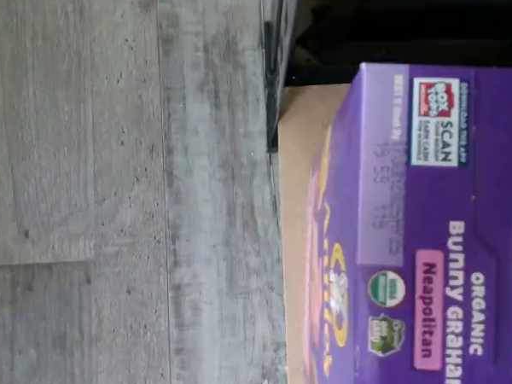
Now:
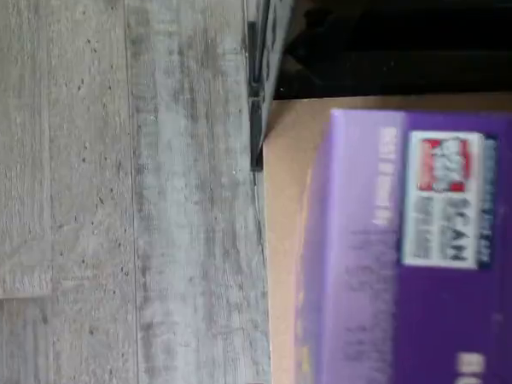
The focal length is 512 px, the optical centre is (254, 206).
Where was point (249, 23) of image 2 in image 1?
[265, 23]
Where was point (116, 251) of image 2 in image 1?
[150, 222]
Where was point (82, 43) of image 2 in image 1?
[120, 42]
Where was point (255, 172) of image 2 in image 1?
[271, 153]
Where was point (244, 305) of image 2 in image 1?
[261, 269]
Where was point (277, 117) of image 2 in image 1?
[290, 102]
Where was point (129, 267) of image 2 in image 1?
[161, 236]
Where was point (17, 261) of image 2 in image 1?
[65, 230]
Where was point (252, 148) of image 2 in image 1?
[268, 131]
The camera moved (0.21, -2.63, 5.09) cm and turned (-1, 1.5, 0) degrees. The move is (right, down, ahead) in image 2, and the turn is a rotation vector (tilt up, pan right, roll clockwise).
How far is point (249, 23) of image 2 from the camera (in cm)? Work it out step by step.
Match in image 1: (265, 23)
Lens distortion: small
Corrected for the turn = (265, 23) rotated by (1, -1.5, 0) degrees = (252, 13)
Shift in y = 13 − 23 = -10 px
Pixels from centre = 13 − 206 = -193 px
Depth = (focal length × move down − pixels from centre × move ahead) ÷ shift = (512 × (-2.63) − (-193) × 5.09) ÷ (-10) = (-1346.56 − (-982.37)) ÷ (-10) = -364.19 ÷ (-10) = 36.4 cm
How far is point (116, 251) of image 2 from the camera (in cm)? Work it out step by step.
Match in image 1: (150, 222)
Lens distortion: small
Corrected for the turn = (150, 222) rotated by (1, -1.5, 0) degrees = (136, 213)
Shift in y = 213 − 251 = -38 px
Pixels from centre = 213 − 206 = 7 px
Depth = (focal length × move down − pixels from centre × move ahead) ÷ shift = (512 × (-2.63) − 7 × 5.09) ÷ (-38) = (-1346.56 − 35.63) ÷ (-38) = -1382.19 ÷ (-38) = 36.4 cm
